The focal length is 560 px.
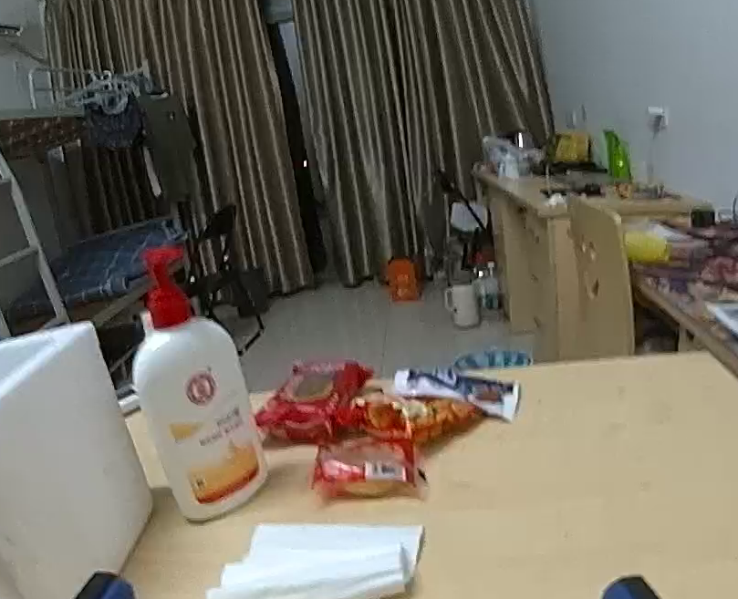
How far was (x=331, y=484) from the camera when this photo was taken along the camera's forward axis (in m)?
0.374

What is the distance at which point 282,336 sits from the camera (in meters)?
3.029

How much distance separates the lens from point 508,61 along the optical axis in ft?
10.856

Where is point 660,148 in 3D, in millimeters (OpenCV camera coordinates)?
(1046, -604, 1812)

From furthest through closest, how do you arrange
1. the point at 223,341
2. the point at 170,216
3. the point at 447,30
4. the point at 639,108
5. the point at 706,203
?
the point at 170,216, the point at 447,30, the point at 639,108, the point at 706,203, the point at 223,341

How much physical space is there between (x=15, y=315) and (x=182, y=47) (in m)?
2.033

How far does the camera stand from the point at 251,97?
3.493 metres

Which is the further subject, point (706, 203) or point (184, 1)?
point (184, 1)

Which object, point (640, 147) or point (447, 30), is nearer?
point (640, 147)

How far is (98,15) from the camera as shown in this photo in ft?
10.966

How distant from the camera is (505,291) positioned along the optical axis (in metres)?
2.656

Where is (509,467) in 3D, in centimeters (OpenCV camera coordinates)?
(10.5, 12.1, 39.1)

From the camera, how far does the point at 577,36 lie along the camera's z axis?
98.49 inches

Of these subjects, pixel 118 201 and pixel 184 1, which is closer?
pixel 184 1

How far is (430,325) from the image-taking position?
286.1cm

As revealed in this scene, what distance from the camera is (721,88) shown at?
4.282 ft

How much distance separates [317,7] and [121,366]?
8.259 ft

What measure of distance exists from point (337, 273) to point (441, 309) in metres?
1.034

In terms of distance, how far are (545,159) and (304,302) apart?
1.772 m

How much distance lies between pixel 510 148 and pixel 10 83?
322.8 cm

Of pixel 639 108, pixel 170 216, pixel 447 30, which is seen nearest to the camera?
pixel 639 108

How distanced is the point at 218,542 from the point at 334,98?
3.427 metres

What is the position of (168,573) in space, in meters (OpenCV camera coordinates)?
(-0.137, 0.179, 0.326)
